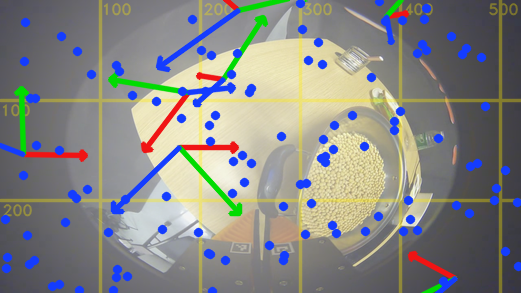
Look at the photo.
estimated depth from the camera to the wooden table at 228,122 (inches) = 7
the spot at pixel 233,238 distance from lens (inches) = 3
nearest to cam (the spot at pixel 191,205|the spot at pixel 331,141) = spot at pixel 191,205
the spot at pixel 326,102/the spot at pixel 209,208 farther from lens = spot at pixel 326,102
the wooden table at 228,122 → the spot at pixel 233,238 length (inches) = 6
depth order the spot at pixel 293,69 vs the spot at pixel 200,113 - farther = spot at pixel 293,69
